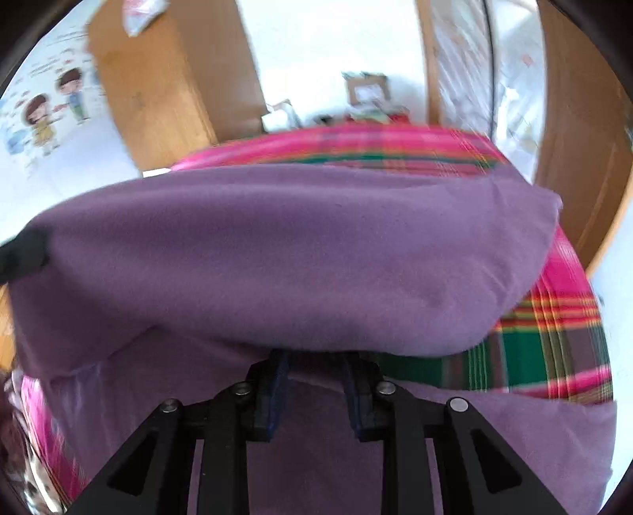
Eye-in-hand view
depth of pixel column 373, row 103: 36.5 inches.
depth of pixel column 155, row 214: 3.5 inches.
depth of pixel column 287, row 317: 3.5 inches.
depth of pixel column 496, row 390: 4.0 inches.
